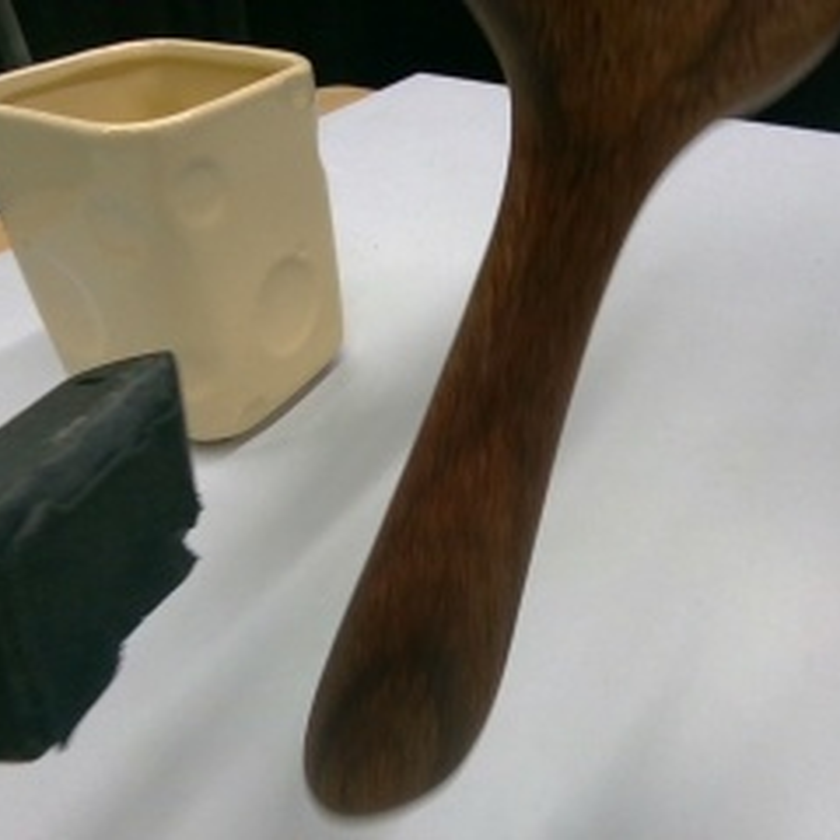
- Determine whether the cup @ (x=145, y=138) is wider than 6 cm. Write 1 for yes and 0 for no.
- 1
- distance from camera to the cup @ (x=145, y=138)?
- 191 mm
